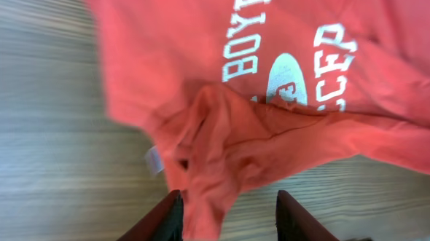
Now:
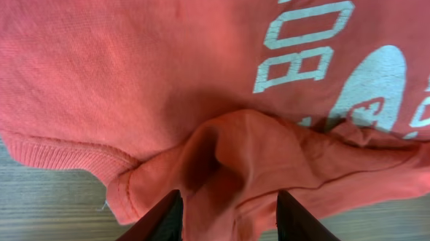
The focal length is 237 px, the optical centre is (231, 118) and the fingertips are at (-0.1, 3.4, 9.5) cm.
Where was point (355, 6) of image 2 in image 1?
[261, 35]
